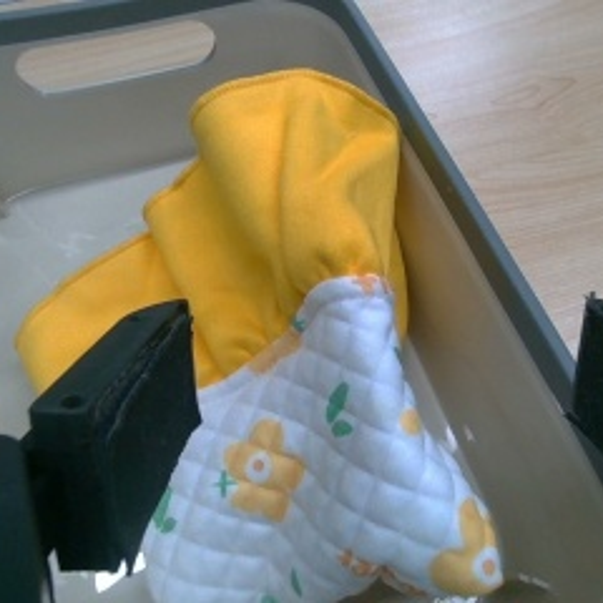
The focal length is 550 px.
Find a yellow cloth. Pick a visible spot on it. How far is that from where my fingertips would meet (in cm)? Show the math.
Where the fingertips would meet: at (378, 332), depth ≈ 11.2 cm
Yellow cloth: at (272, 219), depth ≈ 16.3 cm
Ahead = object depth − fingertip depth = 16.3 − 11.2 = 5.1 cm
Right of the fingertips ≈ -2.7 cm
Down from the fingertips ≈ -3.1 cm
Straight-line distance = √(ahead² + right² + down²) = √(5.1² + (-2.7)² + (-3.1)²) = 6.6 cm
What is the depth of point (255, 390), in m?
0.178
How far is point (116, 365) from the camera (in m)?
0.075
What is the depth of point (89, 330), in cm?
20.5
